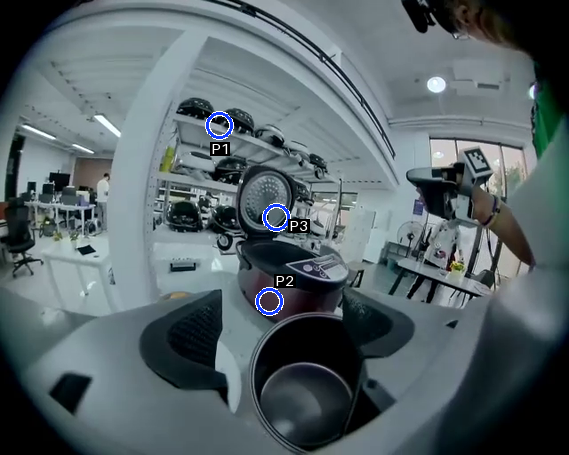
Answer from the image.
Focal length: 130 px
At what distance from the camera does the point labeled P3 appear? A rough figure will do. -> about 59 cm
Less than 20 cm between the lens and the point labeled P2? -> nope
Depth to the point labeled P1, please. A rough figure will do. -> about 79 cm
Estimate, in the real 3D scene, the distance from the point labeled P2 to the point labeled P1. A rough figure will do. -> about 114 cm
